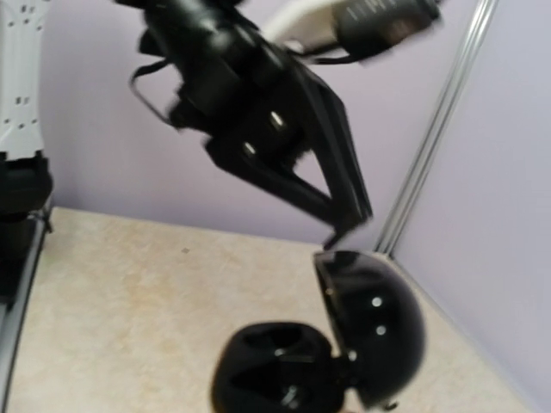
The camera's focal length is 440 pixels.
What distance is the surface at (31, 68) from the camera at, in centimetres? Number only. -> 44.8
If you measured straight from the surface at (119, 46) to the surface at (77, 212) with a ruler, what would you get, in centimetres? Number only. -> 28.7
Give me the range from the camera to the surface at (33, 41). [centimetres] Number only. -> 44.1
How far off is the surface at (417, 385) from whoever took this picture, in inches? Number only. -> 22.7
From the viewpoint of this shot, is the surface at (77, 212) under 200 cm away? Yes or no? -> Yes
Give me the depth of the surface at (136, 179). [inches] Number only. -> 30.7
